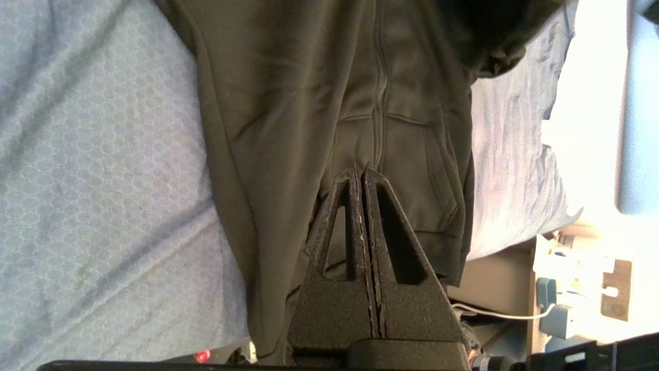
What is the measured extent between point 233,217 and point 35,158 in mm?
126

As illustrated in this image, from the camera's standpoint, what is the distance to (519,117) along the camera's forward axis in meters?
0.733

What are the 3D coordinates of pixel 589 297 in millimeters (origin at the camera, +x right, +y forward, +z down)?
(1048, 1315, 423)

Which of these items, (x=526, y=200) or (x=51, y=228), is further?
(x=526, y=200)

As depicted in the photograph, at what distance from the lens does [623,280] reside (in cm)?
126.3

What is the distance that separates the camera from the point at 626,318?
1.272 m

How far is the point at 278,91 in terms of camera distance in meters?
0.267

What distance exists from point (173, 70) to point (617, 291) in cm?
168.0

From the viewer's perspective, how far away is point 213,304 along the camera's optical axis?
0.292m

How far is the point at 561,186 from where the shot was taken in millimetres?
978

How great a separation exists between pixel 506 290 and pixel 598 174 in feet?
1.764

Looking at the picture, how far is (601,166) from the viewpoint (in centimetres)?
118.7

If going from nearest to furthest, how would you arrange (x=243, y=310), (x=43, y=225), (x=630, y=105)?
(x=43, y=225)
(x=243, y=310)
(x=630, y=105)

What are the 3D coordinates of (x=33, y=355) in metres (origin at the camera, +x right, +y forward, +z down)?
(-0.180, 0.206, 0.101)

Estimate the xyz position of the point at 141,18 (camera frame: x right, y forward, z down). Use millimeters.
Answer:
(-127, 227, -117)

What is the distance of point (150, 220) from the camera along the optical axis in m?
0.240

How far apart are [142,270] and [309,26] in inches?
9.16

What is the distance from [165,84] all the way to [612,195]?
1.535 meters

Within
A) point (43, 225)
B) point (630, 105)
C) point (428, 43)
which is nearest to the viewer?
point (43, 225)

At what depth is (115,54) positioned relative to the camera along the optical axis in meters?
0.219

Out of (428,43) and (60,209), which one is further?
(428,43)

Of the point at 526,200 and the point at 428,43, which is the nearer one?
the point at 428,43

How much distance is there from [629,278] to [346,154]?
1.490m
